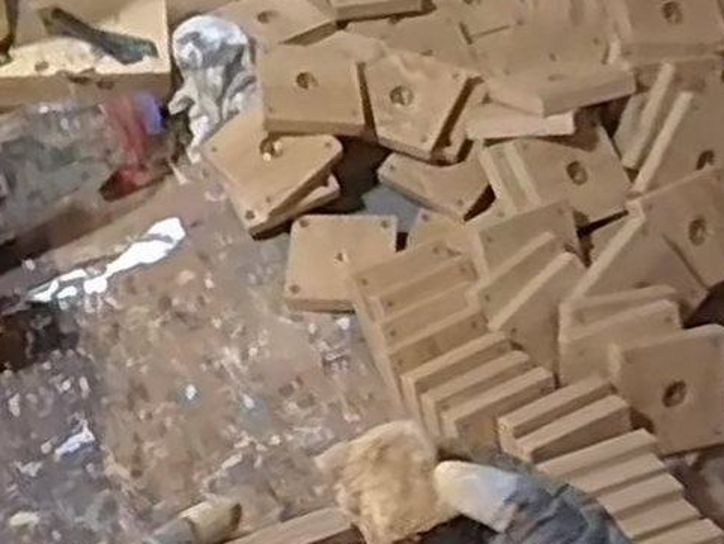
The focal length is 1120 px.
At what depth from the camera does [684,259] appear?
866 millimetres

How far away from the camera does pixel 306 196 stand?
892mm

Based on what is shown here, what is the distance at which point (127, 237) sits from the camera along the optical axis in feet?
2.89

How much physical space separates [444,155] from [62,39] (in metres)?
0.33

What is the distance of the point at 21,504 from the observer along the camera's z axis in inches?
28.83

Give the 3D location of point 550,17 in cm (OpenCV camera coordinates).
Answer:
(16.9, -23.3, 106.2)

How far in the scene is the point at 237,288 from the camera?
876 mm

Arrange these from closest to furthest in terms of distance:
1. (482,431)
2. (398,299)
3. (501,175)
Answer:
(482,431), (398,299), (501,175)

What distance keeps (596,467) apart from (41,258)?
441 mm

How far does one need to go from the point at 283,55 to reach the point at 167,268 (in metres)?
0.20

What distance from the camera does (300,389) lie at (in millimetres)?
817

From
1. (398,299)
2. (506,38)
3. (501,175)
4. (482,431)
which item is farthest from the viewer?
(506,38)

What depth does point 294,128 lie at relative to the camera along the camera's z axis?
89.2cm

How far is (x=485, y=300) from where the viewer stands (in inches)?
31.63

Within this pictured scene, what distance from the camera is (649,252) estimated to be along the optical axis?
86.1 cm

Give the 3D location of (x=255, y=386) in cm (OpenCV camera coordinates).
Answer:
(-7.8, 8.4, 81.7)

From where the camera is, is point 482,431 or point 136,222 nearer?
point 482,431

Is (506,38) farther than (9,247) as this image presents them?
Yes

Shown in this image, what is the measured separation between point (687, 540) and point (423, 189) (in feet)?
1.15

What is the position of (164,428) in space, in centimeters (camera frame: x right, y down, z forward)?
(-14.0, 11.2, 78.5)

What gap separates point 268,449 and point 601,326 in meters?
0.24

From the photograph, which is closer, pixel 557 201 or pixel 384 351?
pixel 384 351

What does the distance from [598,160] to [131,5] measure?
0.41m
